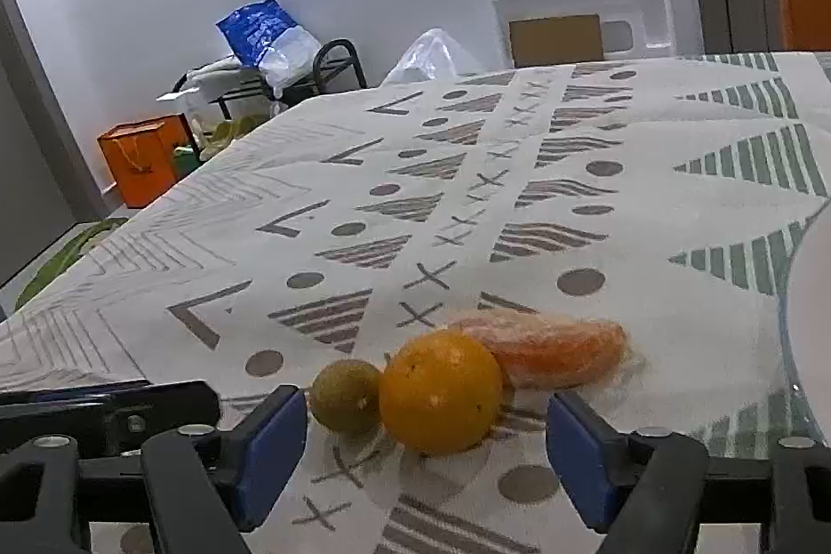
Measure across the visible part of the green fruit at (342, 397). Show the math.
Real size ~ 2.6 cm
Endpoints: (341, 435), (345, 359)
Size in pixels = sqrt((345 - 341)**2 + (435 - 359)**2) = 76 px
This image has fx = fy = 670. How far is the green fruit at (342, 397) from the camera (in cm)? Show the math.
Distance = focal length * real size / size in pixels = 670 * 2.6 / 76 = 22.9 cm
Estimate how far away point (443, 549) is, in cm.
17.5
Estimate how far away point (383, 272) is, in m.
0.29
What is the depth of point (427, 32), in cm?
183.2
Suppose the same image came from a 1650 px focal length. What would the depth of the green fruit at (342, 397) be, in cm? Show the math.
Distance = focal length * real size / size in pixels = 1650 * 2.6 / 76 = 56.4 cm
